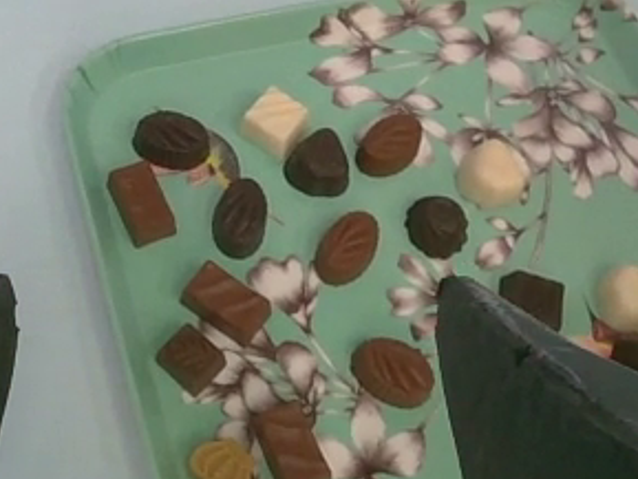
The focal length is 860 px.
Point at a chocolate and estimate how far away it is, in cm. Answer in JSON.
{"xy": [215, 294], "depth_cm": 36.5}
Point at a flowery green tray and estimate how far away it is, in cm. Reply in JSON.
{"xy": [533, 58], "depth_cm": 45.6}
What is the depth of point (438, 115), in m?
0.433
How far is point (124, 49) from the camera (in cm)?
41.7
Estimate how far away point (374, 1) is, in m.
0.448
